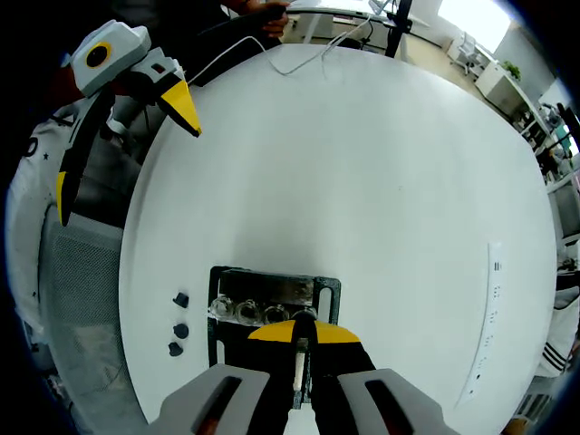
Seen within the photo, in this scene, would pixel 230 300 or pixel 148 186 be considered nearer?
pixel 230 300

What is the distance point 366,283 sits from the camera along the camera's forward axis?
189mm

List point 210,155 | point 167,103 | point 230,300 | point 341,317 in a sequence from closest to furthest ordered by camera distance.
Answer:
1. point 167,103
2. point 230,300
3. point 341,317
4. point 210,155

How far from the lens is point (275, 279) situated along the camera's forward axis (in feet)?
0.49

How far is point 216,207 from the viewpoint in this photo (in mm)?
209

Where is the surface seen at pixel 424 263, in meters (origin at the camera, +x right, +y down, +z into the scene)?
(0.149, 0.039, 0.191)

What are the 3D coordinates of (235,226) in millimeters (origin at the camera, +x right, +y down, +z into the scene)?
(-70, -5, 204)

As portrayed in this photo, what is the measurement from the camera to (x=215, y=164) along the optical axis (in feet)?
0.73

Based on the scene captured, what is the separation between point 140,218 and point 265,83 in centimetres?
29.6

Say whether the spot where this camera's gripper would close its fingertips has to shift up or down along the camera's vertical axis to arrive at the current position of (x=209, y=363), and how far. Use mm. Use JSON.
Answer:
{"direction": "down", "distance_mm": 93}

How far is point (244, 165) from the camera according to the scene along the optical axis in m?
0.22

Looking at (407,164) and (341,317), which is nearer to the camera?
(341,317)

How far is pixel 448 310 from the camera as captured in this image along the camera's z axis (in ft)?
0.58

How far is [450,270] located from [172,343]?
363 millimetres

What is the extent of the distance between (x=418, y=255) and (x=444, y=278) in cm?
5.4

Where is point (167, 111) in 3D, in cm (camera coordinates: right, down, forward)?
(-8.6, -7.8, 8.6)

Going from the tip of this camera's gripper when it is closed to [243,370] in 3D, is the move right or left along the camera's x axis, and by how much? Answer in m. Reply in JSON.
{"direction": "left", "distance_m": 0.025}

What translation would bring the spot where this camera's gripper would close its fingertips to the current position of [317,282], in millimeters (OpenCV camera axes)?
(14, -10, 61)

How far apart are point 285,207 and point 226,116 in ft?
0.59

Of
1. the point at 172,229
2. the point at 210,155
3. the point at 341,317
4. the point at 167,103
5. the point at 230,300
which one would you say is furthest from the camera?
the point at 210,155

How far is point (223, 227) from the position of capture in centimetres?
20.4

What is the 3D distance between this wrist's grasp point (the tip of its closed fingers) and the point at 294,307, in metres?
0.02

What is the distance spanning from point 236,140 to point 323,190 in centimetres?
13.7

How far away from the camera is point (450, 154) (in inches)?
8.83

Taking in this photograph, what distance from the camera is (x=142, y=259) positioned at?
197 millimetres

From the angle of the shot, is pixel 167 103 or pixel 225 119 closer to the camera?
pixel 167 103

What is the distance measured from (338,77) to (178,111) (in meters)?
0.30
